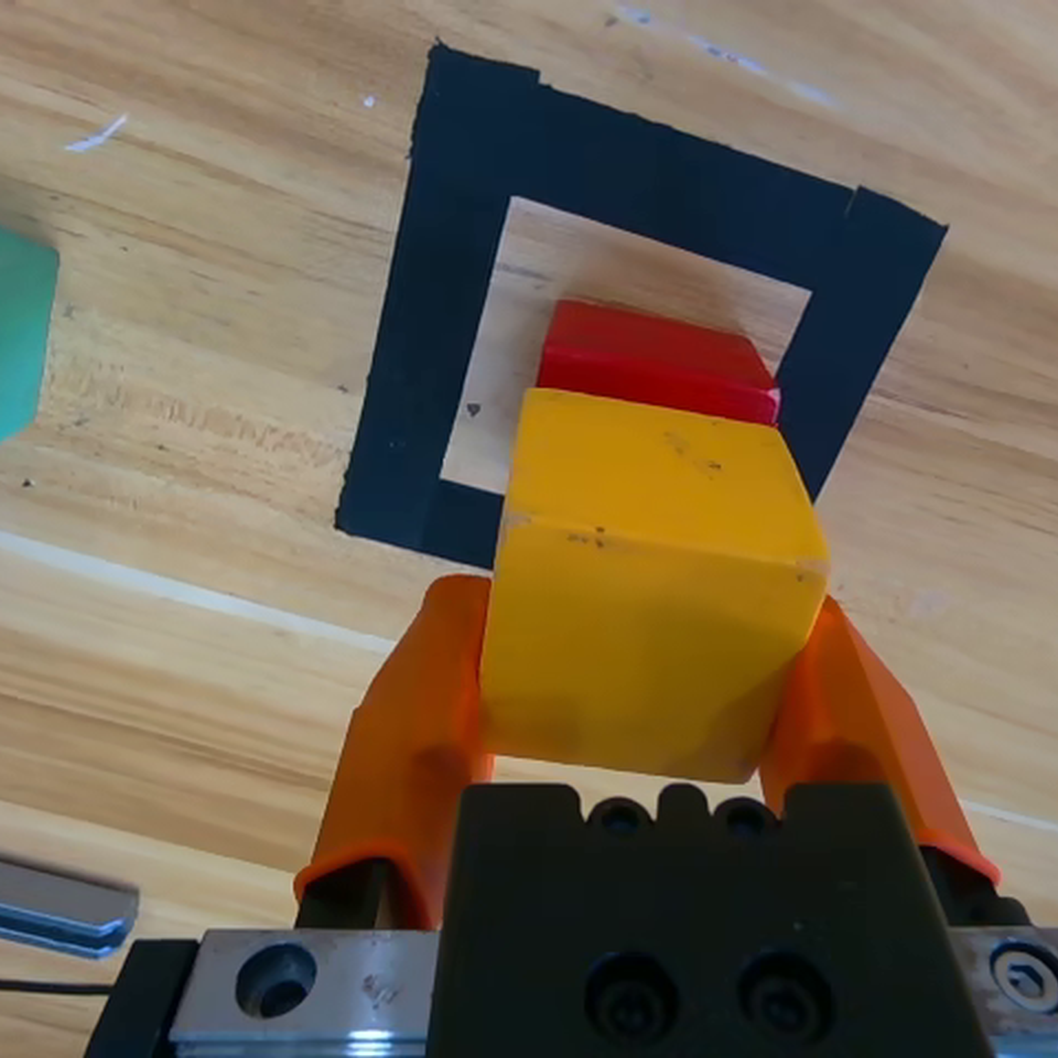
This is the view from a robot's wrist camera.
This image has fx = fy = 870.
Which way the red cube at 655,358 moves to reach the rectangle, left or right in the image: left.
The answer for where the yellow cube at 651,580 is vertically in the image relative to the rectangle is down.
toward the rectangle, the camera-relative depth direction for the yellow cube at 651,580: farther
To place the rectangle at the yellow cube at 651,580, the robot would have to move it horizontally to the right in the image.
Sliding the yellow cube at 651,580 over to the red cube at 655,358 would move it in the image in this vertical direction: up.
